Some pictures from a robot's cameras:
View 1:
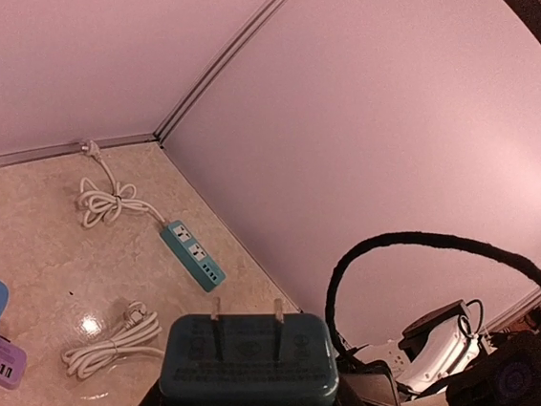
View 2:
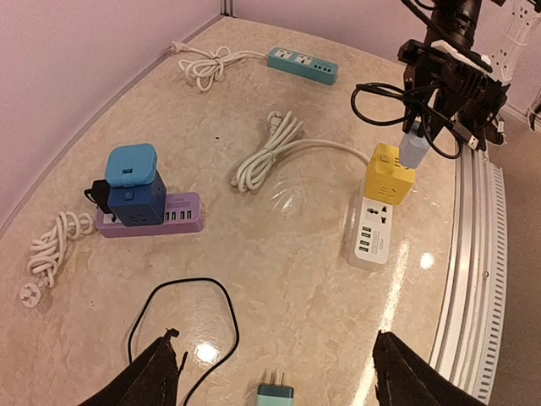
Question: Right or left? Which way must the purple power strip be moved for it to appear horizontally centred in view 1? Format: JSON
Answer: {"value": "right"}

